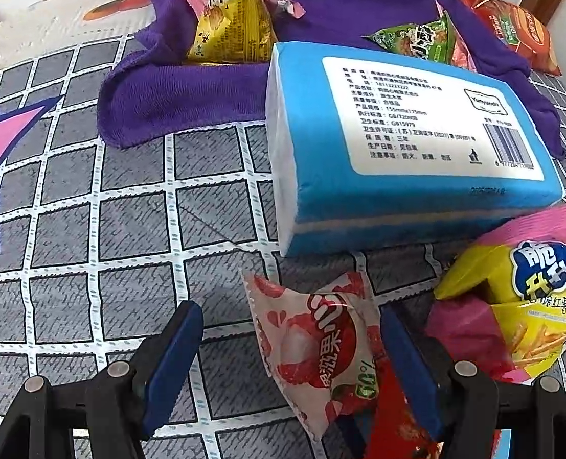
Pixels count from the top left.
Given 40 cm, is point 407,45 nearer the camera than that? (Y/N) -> Y.
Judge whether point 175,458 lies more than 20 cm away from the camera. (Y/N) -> N.
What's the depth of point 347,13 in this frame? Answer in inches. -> Roughly 9.9 in.
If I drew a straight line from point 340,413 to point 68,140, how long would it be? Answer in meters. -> Roughly 0.210 m.
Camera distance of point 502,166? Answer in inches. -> Roughly 4.5 in.
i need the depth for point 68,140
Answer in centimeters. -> Roughly 15.8 cm.
